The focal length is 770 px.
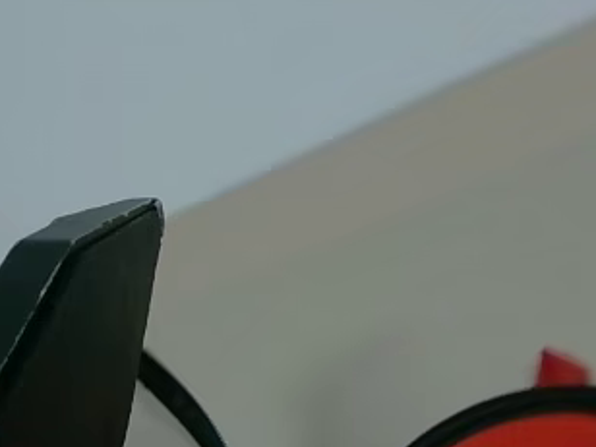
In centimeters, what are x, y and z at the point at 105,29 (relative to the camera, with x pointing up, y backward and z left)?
(14.7, -57.2, 14.6)

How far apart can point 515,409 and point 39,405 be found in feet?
0.731

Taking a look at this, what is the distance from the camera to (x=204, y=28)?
1.867 feet

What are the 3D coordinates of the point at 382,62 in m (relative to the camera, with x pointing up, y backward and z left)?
(0.125, -0.581, -0.065)

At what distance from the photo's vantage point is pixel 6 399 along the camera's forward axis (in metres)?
0.063

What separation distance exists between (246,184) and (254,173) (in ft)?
0.162

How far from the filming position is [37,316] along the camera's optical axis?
0.070 metres

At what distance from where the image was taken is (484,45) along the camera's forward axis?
567mm

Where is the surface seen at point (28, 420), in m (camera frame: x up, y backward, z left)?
(-0.016, -0.066, 0.022)

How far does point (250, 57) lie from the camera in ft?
1.913

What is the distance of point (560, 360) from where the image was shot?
314 millimetres

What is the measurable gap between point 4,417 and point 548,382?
0.921 feet

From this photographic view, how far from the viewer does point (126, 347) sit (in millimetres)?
91

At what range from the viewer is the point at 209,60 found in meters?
0.585

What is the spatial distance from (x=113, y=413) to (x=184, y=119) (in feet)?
1.793

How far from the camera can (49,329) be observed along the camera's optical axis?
6.9 cm
